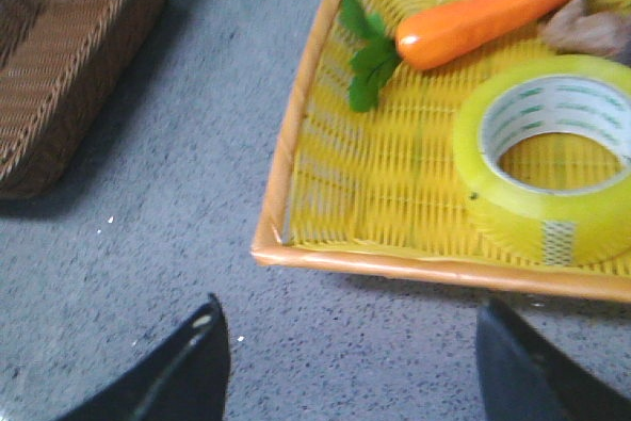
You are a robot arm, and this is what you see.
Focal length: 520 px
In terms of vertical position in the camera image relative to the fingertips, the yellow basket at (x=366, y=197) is further up.
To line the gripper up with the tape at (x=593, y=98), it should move 5.5 inches right and 0.7 inches up.
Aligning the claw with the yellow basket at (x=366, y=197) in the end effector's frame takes 0.6 inches right and 2.0 inches down.
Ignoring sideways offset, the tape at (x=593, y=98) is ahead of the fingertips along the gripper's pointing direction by 7.6 inches.
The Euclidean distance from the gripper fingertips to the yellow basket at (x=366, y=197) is 8.9 inches.
